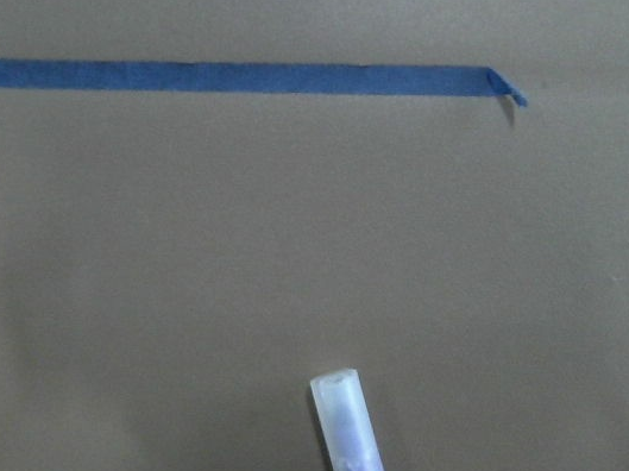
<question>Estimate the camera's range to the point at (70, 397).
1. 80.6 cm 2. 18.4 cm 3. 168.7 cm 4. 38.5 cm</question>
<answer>2</answer>
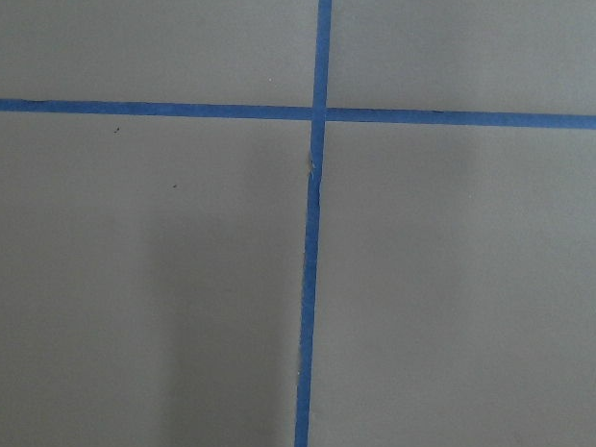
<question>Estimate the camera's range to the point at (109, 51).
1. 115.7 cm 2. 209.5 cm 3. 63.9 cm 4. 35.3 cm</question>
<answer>4</answer>
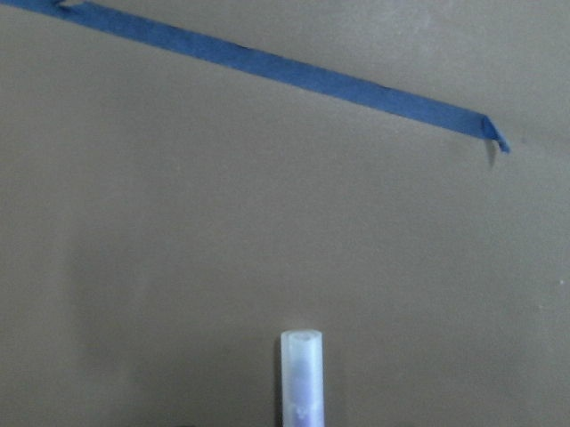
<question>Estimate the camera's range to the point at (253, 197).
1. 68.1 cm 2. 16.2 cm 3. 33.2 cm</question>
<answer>2</answer>
